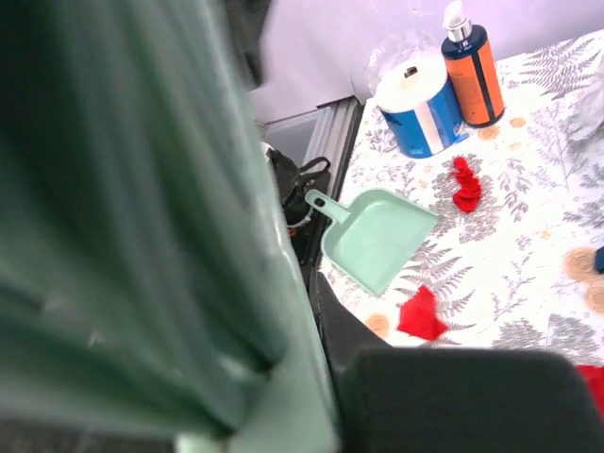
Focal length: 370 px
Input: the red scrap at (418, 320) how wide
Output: Roughly 5.7 centimeters.
